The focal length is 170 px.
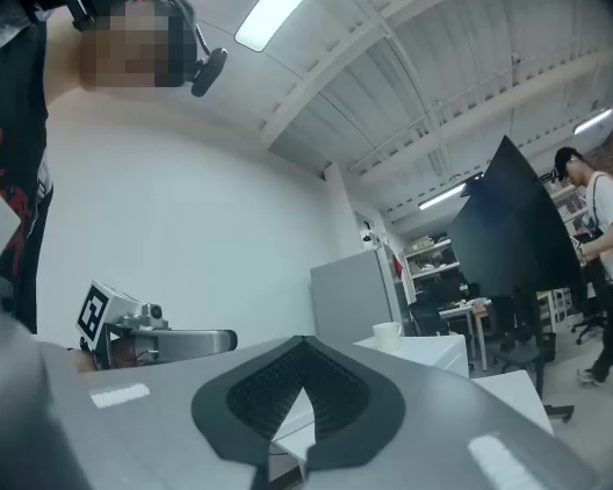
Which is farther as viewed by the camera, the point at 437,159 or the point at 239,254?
the point at 437,159

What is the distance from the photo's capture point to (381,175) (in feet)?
7.170

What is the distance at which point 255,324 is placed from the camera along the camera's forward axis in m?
0.994

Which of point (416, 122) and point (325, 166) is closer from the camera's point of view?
point (416, 122)

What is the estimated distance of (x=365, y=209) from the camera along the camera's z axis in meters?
2.201

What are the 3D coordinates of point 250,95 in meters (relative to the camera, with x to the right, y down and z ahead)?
(-0.489, -1.296, 1.230)

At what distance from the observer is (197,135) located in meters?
1.154

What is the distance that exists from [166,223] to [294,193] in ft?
3.807

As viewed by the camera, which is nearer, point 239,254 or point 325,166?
point 239,254

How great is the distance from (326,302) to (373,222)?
5.022ft

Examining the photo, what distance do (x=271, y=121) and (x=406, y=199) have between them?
2.673 meters

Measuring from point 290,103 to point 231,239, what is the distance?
3.915ft

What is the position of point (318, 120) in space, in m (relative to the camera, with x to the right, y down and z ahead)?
(0.118, -1.260, 1.565)

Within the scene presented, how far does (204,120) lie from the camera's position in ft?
4.078

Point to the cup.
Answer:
(387, 332)

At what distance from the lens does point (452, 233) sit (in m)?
1.296

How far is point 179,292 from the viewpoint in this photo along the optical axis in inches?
30.57

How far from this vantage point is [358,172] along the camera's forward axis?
92.01 inches
